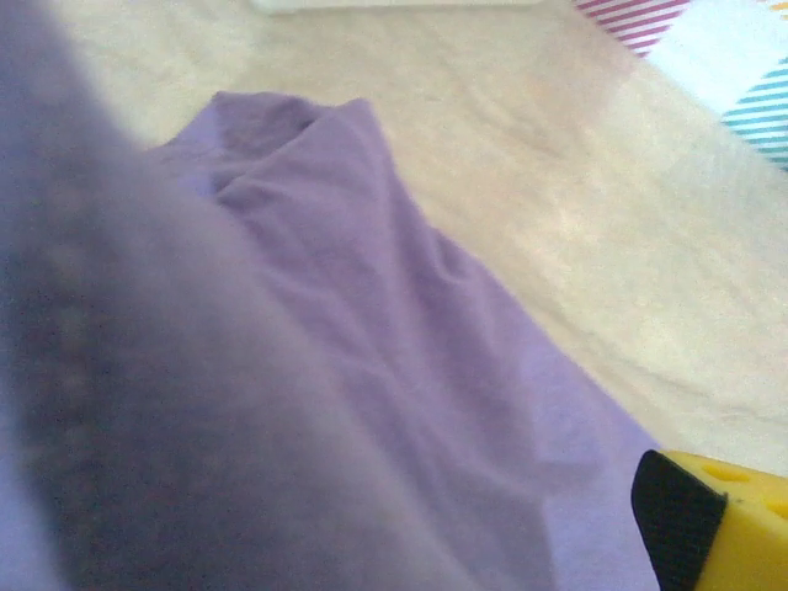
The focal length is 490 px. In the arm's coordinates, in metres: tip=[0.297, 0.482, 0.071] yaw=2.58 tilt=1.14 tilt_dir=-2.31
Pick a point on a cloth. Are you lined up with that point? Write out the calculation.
Cloth: pixel (371, 320)
Going straight down, the gripper lands at: (327, 535)
Offset right in the image ≈ 0.006 m
Offset up in the image ≈ 0.063 m
Image right, in the arm's axes = (cos(yaw), sin(yaw)) = (cos(2.58), sin(2.58)) = (-0.846, 0.533)
Image up, in the arm's axes = (-sin(yaw), cos(yaw)) = (-0.533, -0.846)
Move = offset right · image right + offset up · image up = 0.006 · (-0.846, 0.533) + 0.063 · (-0.533, -0.846) = (-0.039, -0.050) m
Goal = tip + move = (0.297, 0.482) + (-0.039, -0.050) = (0.258, 0.432) m
Length of the move = √((-0.039)² + (-0.050)²) = 0.063 m
Lined up (within 0.02 m)? 0.063 ≥ 0.02, so no
